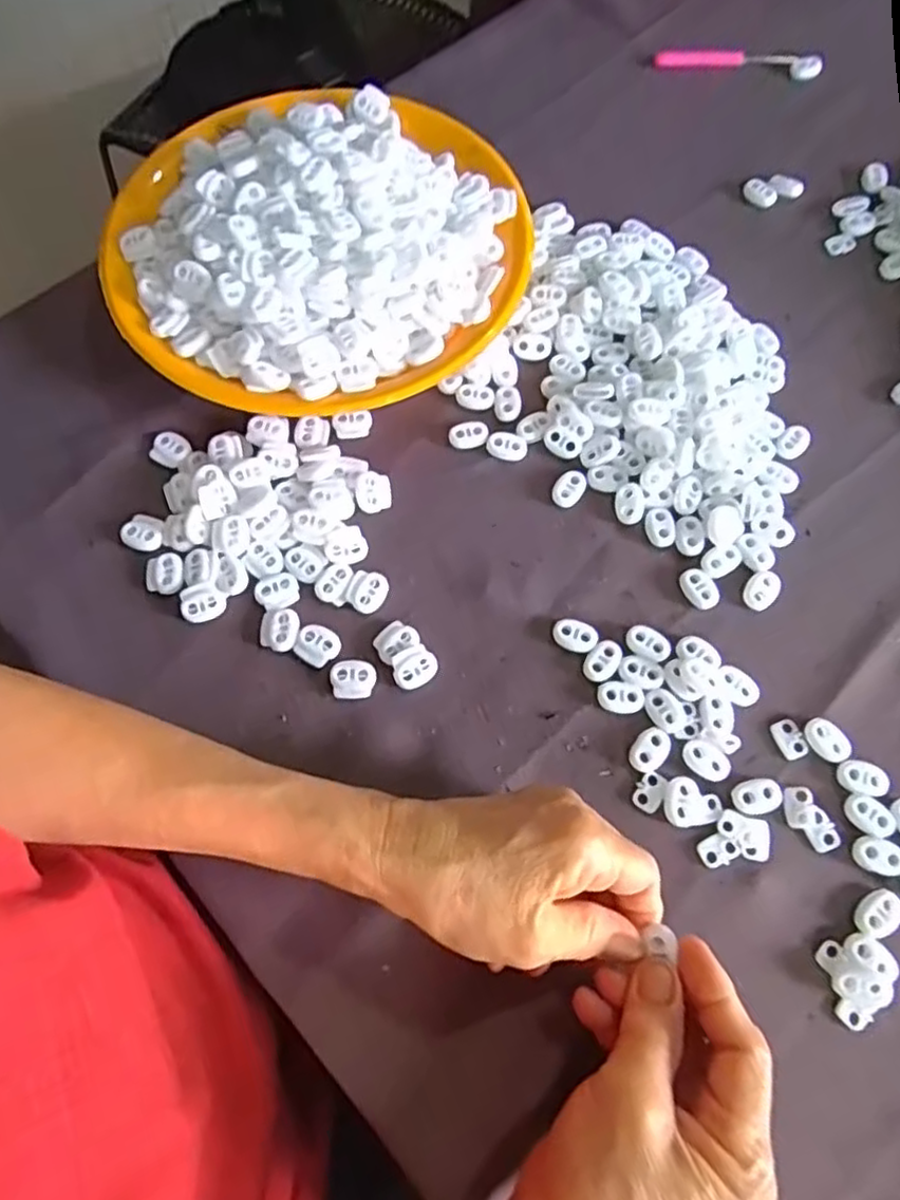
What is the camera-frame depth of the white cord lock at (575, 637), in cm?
36.0
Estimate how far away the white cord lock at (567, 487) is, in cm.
38.8
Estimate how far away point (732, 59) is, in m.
0.512
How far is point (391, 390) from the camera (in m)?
0.379
